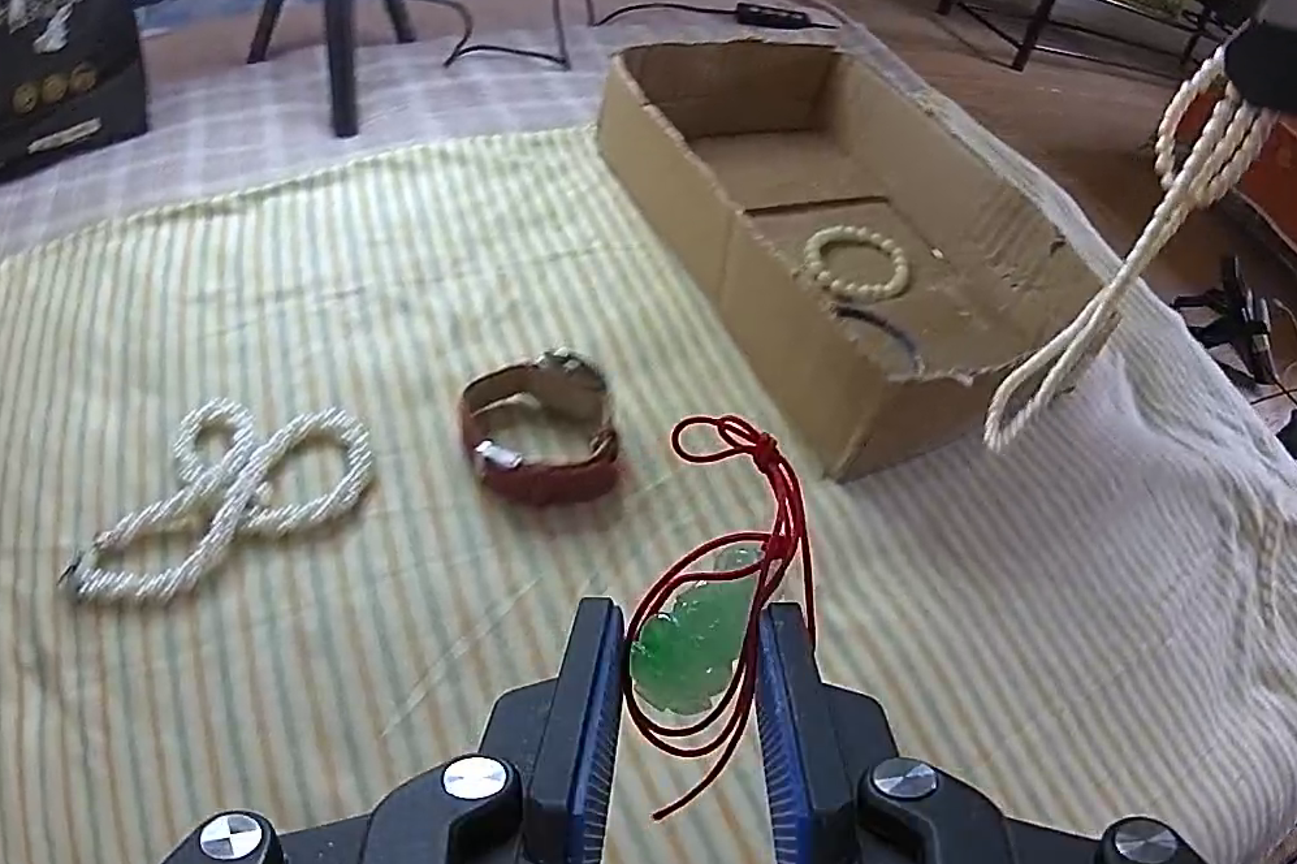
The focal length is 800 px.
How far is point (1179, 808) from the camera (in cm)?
24.5
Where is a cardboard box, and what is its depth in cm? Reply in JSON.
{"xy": [742, 150], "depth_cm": 46.1}
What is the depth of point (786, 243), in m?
0.412
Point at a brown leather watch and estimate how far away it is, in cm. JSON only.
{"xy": [561, 384], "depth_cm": 30.3}
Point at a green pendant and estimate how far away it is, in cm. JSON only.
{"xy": [683, 655], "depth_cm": 11.6}
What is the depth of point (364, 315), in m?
0.326
